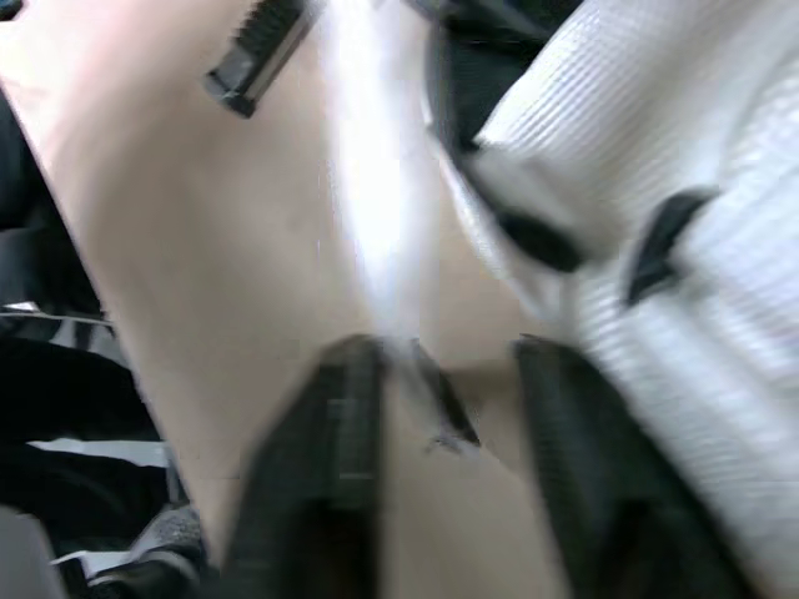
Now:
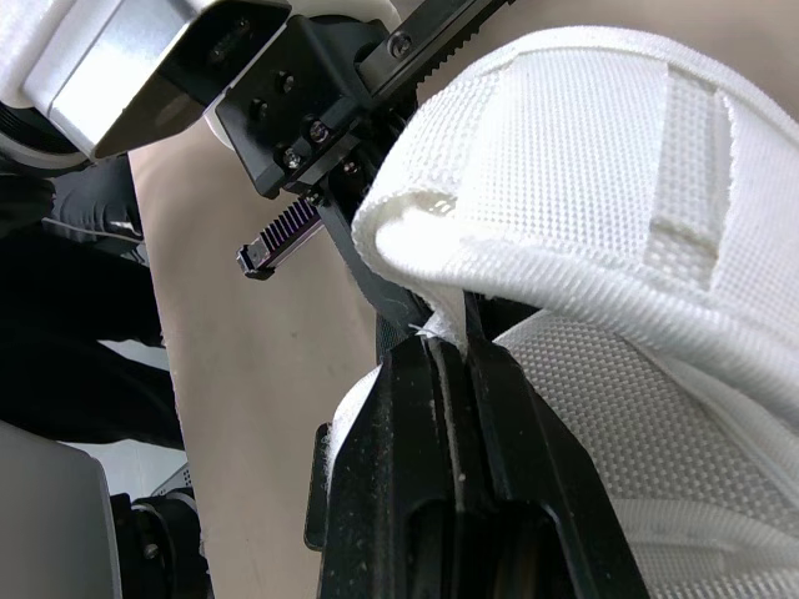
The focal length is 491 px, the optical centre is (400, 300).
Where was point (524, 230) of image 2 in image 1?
out of view
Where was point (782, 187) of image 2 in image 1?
out of view
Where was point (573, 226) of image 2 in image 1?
out of view
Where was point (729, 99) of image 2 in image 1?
out of view
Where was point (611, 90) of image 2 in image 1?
out of view
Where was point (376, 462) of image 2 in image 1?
on the gripper
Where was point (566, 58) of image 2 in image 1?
out of view
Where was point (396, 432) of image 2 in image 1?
on the gripper
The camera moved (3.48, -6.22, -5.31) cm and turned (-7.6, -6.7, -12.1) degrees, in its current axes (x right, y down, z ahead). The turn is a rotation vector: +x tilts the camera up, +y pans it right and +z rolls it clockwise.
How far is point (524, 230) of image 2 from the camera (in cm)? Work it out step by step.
Match in image 1: out of view, so can't triangulate
Depth by eye ≈ 6.5 cm
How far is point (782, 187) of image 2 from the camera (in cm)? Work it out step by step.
Match in image 1: out of view, so can't triangulate
Depth by eye ≈ 6.8 cm
